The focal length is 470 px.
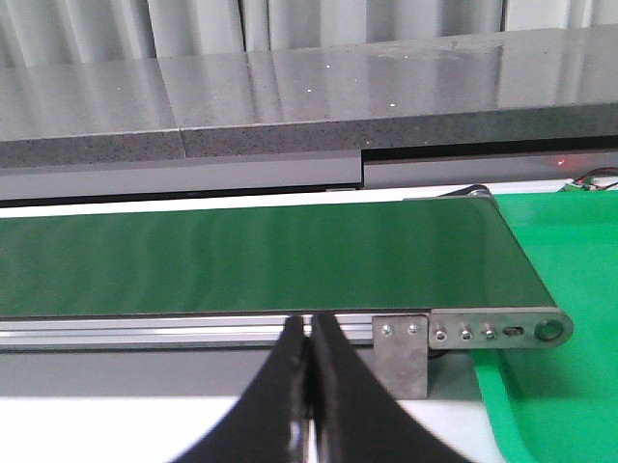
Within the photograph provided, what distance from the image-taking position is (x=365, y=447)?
0.210ft

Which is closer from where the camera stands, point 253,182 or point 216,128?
point 216,128

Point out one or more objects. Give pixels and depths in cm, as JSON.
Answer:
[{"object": "green tray", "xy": [560, 261], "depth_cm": 43.4}]

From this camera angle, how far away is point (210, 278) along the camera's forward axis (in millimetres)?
340

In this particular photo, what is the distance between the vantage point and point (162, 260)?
368 mm

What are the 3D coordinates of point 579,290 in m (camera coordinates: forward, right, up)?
(0.395, 0.221, -0.057)

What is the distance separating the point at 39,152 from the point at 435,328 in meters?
0.56

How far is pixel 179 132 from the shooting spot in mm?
588

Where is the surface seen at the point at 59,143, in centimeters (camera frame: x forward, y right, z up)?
(61.0, -32.4, 10.0)

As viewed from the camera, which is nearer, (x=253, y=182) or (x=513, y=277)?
(x=513, y=277)

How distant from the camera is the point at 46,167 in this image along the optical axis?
0.64 metres

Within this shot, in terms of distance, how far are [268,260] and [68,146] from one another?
402 millimetres

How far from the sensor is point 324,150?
590mm

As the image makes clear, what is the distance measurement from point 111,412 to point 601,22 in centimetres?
120.0

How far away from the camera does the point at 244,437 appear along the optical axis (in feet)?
0.22

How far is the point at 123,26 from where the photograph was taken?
1171 mm

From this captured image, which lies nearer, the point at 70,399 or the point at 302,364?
the point at 302,364

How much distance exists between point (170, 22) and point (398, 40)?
55.5cm
